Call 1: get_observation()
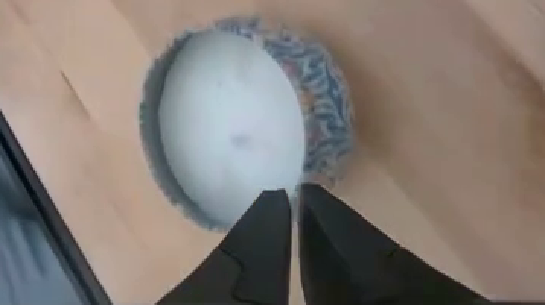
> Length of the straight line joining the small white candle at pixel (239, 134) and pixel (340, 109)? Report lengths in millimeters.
27
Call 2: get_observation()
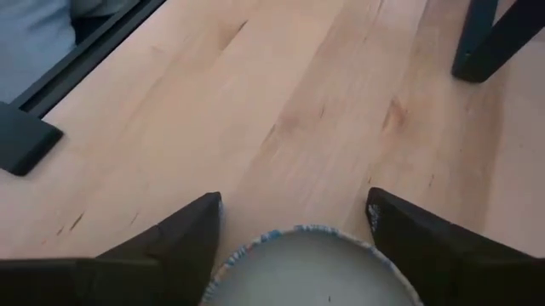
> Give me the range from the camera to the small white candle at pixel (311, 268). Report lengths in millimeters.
69
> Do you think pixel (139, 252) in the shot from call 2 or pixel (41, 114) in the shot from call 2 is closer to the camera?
pixel (139, 252) in the shot from call 2
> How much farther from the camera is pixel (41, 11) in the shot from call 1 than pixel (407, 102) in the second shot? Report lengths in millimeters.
85
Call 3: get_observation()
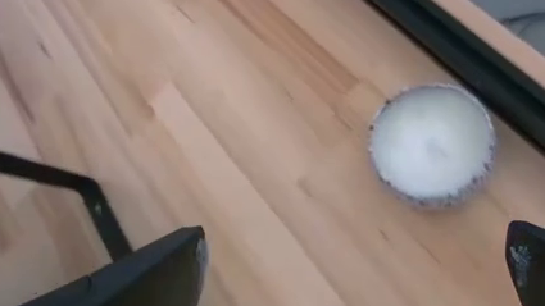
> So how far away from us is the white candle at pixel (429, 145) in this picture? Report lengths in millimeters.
198
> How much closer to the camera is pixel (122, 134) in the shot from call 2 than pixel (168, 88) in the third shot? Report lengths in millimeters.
187
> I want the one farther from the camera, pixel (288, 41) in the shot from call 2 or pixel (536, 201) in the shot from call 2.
pixel (288, 41) in the shot from call 2
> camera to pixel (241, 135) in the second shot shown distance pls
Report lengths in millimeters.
126
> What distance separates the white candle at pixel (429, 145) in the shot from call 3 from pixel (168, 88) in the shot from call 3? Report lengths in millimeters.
195
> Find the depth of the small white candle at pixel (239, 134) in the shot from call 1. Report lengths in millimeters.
132
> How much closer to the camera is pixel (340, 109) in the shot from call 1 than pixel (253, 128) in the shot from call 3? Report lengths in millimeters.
150
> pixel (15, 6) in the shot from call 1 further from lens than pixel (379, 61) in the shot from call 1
yes
